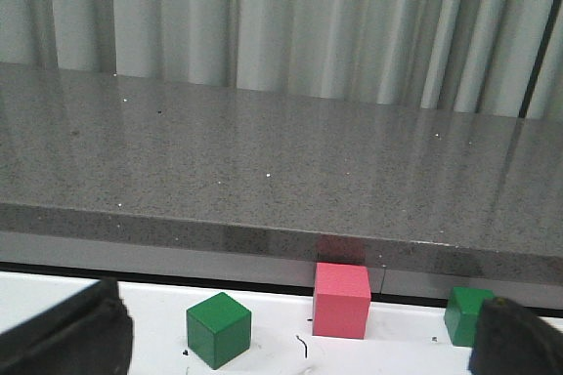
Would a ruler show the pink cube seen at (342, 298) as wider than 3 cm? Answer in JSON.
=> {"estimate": true}
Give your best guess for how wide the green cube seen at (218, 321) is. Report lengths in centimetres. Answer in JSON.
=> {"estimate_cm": 7.4}
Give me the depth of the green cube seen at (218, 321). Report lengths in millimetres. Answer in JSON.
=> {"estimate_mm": 476}
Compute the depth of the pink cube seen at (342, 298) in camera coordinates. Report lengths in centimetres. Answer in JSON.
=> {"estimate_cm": 51.6}
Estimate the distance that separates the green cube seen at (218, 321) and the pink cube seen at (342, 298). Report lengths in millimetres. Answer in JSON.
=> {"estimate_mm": 133}
